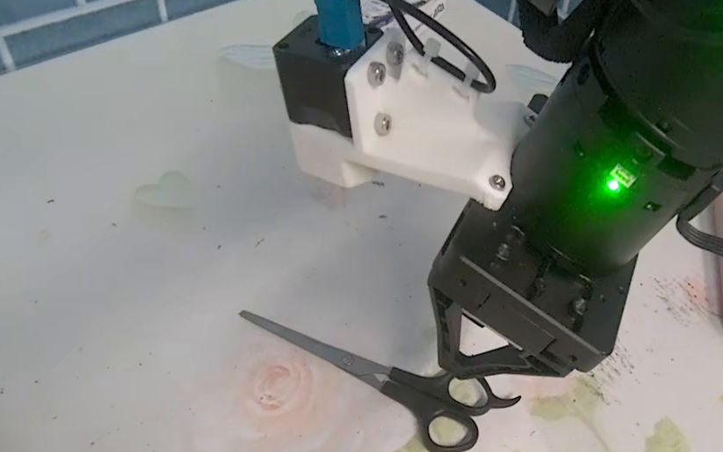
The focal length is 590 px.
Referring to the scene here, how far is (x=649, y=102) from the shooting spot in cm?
14.5

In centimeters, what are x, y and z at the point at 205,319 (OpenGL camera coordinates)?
(-8.2, -5.1, -35.2)

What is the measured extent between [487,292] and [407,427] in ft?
0.469

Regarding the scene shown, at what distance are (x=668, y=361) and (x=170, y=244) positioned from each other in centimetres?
31.4

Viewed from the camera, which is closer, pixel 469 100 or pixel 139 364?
pixel 469 100

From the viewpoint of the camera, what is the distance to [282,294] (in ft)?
1.203

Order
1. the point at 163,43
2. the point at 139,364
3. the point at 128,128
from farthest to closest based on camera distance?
the point at 163,43 > the point at 128,128 > the point at 139,364

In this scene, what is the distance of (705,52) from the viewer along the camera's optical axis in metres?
0.130

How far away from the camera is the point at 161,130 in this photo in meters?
0.459

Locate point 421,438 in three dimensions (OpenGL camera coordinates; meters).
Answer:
(0.031, -0.106, -0.302)

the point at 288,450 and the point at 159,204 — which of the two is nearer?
the point at 288,450

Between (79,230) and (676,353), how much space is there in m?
0.369

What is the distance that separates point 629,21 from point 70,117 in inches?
15.81

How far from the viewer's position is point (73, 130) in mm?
452

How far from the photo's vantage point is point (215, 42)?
53.7 cm

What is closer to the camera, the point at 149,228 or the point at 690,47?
the point at 690,47

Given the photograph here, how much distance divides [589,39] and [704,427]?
26.0 cm

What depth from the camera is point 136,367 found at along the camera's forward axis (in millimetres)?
330

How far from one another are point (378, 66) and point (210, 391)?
0.624 feet

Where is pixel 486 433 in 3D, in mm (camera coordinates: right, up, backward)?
(67, -106, -305)

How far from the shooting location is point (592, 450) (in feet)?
0.979

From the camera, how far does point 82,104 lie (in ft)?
1.545

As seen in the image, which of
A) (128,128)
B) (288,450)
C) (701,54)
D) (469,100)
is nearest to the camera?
(701,54)
